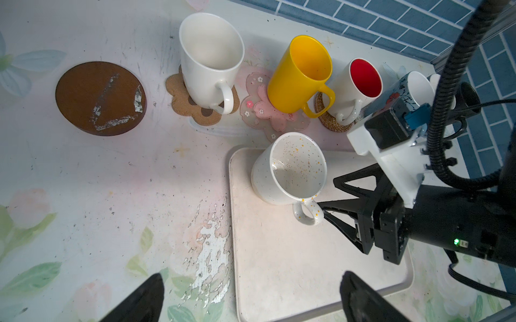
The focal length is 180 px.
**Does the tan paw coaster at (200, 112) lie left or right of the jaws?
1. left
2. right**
1.

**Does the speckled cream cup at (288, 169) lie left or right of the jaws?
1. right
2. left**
1.

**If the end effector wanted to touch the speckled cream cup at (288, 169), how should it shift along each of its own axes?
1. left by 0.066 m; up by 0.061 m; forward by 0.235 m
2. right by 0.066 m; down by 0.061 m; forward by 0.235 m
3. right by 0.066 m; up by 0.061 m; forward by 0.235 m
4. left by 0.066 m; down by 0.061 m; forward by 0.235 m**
2.

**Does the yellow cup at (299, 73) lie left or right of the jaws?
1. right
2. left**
1.

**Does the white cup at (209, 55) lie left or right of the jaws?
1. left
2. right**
1.

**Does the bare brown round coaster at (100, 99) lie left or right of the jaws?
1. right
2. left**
2.

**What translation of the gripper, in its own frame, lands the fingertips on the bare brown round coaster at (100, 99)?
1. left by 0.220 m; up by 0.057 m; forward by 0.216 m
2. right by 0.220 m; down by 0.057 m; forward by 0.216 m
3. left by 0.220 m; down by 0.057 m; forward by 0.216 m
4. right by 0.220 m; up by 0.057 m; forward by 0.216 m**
1.

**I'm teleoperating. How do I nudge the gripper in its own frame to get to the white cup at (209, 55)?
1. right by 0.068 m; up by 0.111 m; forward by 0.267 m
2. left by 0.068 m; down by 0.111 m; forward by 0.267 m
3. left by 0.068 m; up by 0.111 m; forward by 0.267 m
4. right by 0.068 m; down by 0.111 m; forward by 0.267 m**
3.

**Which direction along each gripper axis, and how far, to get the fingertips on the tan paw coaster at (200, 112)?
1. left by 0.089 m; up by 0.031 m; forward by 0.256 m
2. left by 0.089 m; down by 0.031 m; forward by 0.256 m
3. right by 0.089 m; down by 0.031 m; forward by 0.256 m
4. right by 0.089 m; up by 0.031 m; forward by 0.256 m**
1.

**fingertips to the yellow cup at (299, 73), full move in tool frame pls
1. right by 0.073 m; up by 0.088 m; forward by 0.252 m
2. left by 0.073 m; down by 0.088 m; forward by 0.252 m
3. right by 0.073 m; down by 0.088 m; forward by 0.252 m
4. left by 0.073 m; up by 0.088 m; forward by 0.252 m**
1.

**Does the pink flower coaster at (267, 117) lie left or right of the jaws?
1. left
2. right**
2.

